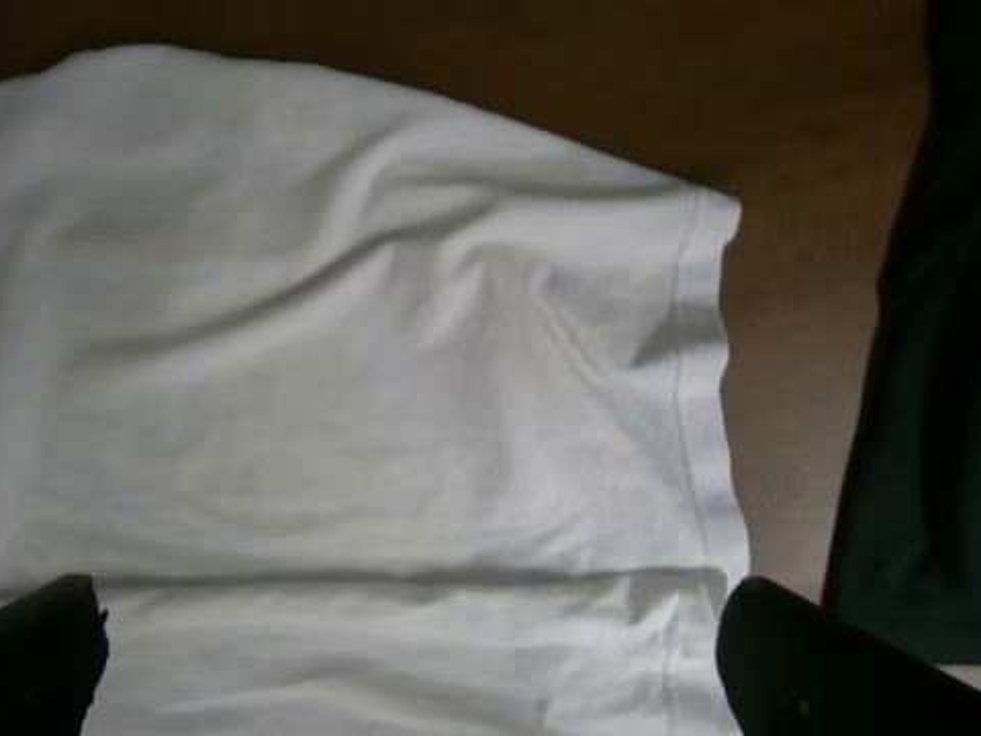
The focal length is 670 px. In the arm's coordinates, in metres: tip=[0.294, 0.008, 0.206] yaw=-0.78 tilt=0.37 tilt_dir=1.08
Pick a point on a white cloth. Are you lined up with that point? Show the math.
White cloth: at (238, 319)
Spot straight below the gripper: (465, 408)
Gap right in the picture ≈ -0.110 m
Gap up in the picture ≈ 0.040 m
Picture right, in the arm's axes = (cos(yaw), sin(yaw)) = (cos(-0.78), sin(-0.78)) = (0.711, -0.703)
Picture up, in the arm's axes = (-sin(yaw), cos(yaw)) = (0.703, 0.711)
Move = gap right · picture right + gap up · picture up = -0.110 · (0.711, -0.703) + 0.040 · (0.703, 0.711) = (-0.050, 0.106) m
New position = tip + move = (0.294, 0.008) + (-0.050, 0.106) = (0.244, 0.114) m
Distance to move = √((-0.050)² + 0.106²) = 0.117 m
Lined up (within 0.02 m)? 0.117 ≥ 0.02, so no
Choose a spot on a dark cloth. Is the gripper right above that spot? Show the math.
Dark cloth: at (951, 555)
Spot straight below the gripper: (465, 408)
Gap right in the picture ≈ 0.213 m
Gap up in the picture ≈ -0.059 m
Picture right, in the arm's axes = (cos(yaw), sin(yaw)) = (cos(-0.78), sin(-0.78)) = (0.711, -0.703)
Picture up, in the arm's axes = (-sin(yaw), cos(yaw)) = (0.703, 0.711)
Move = gap right · picture right + gap up · picture up = 0.213 · (0.711, -0.703) + (-0.059) · (0.703, 0.711) = (0.110, -0.192) m
New position = tip + move = (0.294, 0.008) + (0.110, -0.192) = (0.404, -0.184) m
Distance to move = √(0.110² + (-0.192)²) = 0.221 m
Lined up (within 0.02 m)? 0.221 ≥ 0.02, so no
